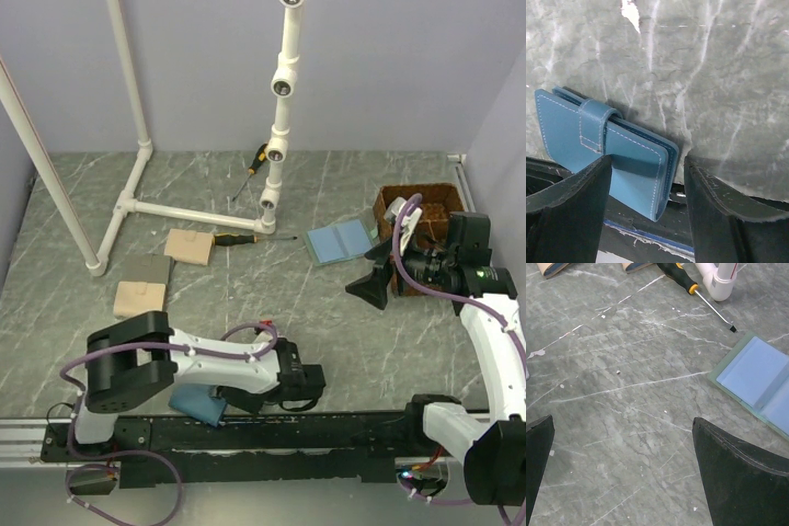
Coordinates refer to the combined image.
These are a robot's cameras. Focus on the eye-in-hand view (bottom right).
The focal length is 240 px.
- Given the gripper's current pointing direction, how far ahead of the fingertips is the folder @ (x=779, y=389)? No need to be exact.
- 13 centimetres
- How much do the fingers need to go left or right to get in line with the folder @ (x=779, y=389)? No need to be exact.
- right by 21 centimetres
